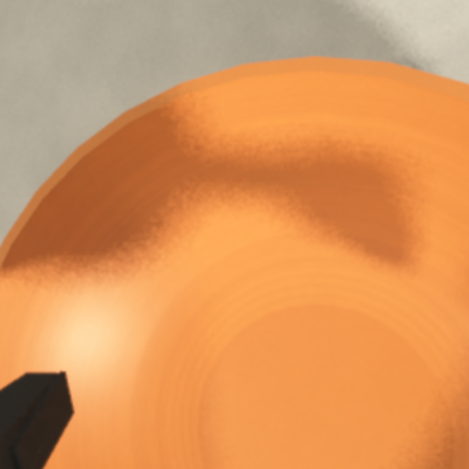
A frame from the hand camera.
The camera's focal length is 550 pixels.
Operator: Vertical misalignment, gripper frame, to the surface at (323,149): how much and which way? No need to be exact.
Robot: 4 cm up
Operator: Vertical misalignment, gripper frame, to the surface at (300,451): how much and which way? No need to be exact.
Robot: 5 cm down
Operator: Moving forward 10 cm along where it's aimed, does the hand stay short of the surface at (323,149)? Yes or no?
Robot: no
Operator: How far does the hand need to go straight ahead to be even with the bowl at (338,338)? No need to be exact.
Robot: about 5 cm
